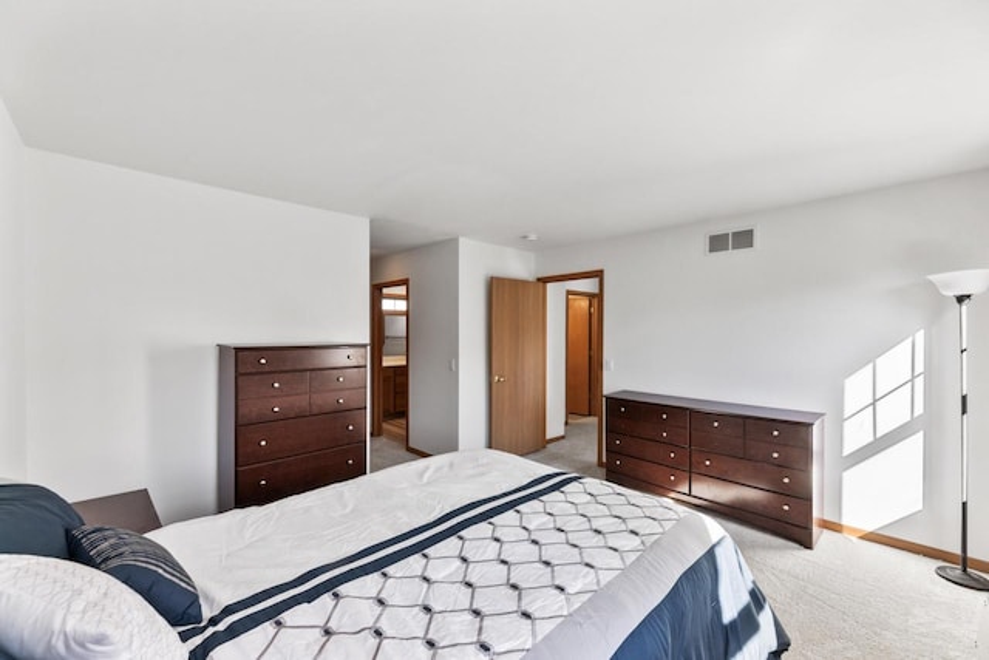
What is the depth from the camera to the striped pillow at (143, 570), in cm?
114.4
